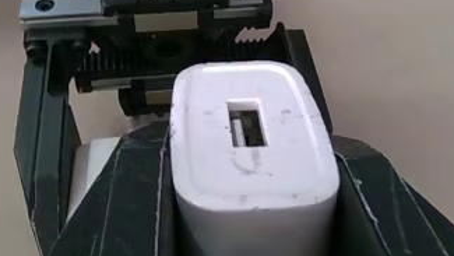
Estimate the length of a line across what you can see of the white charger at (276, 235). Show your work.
Physical size ≈ 1.9 cm
Edge pixels: (182, 235), (328, 235)
Apparent size = 328 - 182 = 146 px
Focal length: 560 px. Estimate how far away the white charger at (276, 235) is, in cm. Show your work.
Distance = focal length · physical size / apparent size = 560 · 1.9 / 146 = 7.3 cm
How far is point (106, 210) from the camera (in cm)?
6.7
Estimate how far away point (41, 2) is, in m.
0.16
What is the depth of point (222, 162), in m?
0.07
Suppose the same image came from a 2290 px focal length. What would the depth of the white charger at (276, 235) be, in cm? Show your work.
Distance = focal length · physical size / apparent size = 2290 · 1.9 / 146 = 29.8 cm
